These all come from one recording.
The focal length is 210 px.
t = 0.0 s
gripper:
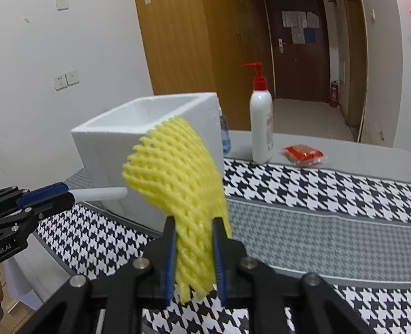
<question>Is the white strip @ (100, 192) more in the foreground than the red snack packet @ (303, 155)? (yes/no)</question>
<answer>yes</answer>
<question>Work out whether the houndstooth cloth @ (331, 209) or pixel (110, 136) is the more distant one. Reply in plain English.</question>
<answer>Seen from the camera, of the houndstooth cloth @ (331, 209) and pixel (110, 136) the further one is the houndstooth cloth @ (331, 209).</answer>
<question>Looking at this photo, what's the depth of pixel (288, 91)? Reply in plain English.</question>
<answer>The range from the camera to pixel (288, 91) is 3.399m.</answer>
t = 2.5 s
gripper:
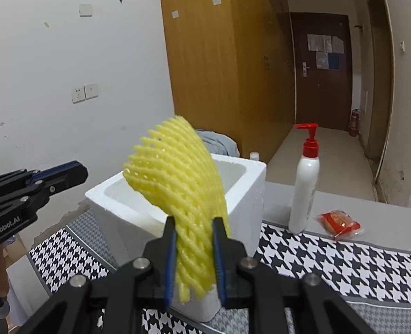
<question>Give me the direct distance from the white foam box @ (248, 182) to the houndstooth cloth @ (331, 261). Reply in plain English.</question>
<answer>The distance of the white foam box @ (248, 182) from the houndstooth cloth @ (331, 261) is about 0.216m.</answer>
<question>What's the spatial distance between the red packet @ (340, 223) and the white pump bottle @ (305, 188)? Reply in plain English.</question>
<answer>From the red packet @ (340, 223) to the white pump bottle @ (305, 188) it is 0.113m.</answer>
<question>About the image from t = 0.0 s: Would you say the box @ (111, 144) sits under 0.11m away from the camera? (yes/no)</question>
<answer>no</answer>
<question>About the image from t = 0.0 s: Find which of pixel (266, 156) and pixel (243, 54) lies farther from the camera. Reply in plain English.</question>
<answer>For pixel (266, 156) versus pixel (243, 54), the deeper object is pixel (243, 54).</answer>
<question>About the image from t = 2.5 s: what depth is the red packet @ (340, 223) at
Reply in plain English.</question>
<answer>The depth of the red packet @ (340, 223) is 0.319m.</answer>
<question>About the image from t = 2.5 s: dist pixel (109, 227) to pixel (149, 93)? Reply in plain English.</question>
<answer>The 3D distance between pixel (109, 227) and pixel (149, 93) comes to 1.362m.</answer>
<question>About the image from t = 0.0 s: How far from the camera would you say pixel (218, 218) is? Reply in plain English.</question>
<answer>Looking through the camera, pixel (218, 218) is about 0.115m away.</answer>
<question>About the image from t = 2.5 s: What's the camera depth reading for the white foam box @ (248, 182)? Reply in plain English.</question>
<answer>Measured from the camera, the white foam box @ (248, 182) is 0.230m away.</answer>
